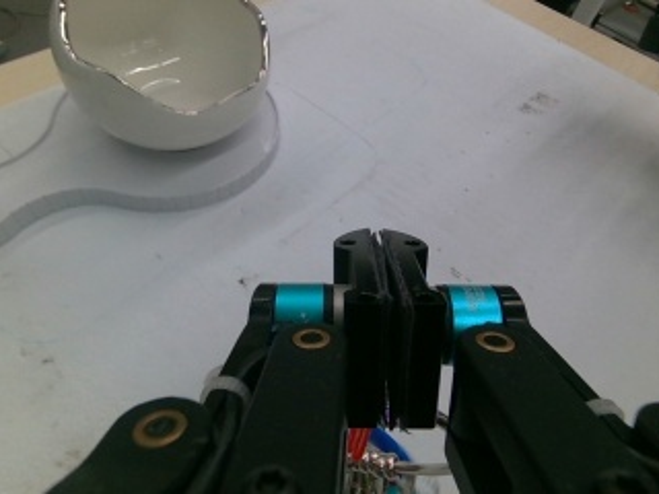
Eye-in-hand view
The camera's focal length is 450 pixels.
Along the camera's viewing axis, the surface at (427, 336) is 8.1 cm out.
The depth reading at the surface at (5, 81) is 39.1 cm.
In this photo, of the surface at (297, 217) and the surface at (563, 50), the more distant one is the surface at (563, 50).
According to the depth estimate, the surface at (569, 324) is 30.2 cm from the camera.
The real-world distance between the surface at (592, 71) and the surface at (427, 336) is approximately 54.4 cm.
